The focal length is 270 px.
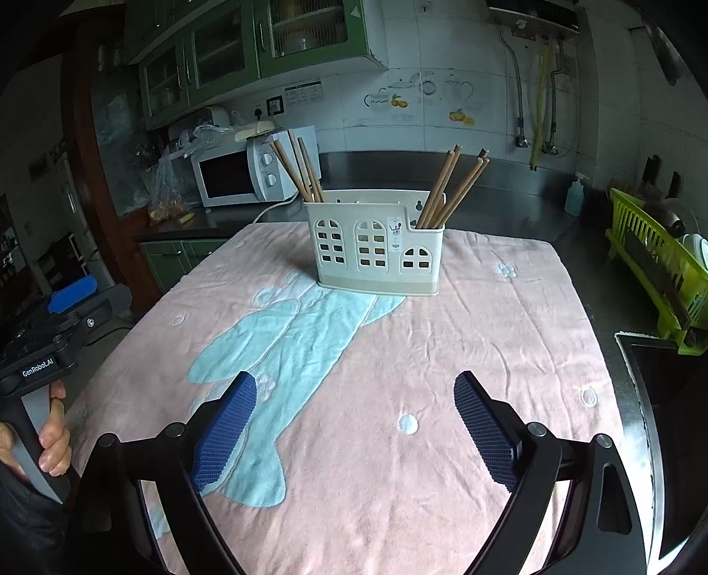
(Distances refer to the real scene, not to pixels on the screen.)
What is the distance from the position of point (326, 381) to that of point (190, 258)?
922 millimetres

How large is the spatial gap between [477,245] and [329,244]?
1.032 ft

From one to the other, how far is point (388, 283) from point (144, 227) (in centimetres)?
129.2

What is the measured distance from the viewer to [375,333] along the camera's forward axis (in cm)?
35.3

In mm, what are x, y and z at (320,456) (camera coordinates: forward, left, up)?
(232, 32, -150)

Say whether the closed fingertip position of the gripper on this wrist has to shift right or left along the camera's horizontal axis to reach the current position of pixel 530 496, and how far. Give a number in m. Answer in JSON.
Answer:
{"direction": "right", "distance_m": 0.043}

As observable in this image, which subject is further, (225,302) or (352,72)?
(352,72)

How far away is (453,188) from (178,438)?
3.495ft

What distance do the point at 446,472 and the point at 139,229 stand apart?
1.473m

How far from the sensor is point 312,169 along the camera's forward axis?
37.5 centimetres

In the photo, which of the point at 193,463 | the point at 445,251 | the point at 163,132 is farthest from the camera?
the point at 163,132

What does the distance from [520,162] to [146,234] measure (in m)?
1.629

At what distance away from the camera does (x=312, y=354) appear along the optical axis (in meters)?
0.335

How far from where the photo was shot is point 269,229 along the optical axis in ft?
2.204

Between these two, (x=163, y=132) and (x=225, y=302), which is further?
(x=163, y=132)

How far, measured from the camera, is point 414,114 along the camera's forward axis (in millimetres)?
863

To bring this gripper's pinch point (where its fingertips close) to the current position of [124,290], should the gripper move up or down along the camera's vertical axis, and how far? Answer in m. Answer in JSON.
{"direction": "up", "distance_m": 0.044}

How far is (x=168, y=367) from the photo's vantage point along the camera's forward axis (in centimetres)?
32.7

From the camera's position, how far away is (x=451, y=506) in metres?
0.177

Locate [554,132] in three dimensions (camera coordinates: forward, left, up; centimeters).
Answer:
(67.4, -77.0, 64.6)

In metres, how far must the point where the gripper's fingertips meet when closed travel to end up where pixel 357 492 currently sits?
0.152

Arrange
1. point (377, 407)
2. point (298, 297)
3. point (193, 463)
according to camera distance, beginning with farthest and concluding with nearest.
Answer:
1. point (298, 297)
2. point (377, 407)
3. point (193, 463)

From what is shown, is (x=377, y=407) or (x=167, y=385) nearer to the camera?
(x=377, y=407)

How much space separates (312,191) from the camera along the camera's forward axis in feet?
1.276

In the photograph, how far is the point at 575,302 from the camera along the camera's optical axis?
35.3 centimetres

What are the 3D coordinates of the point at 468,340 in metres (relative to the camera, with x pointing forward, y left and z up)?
(0.325, -0.148, -0.050)

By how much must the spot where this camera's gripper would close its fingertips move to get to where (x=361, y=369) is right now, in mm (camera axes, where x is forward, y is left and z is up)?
(181, -9, -43)
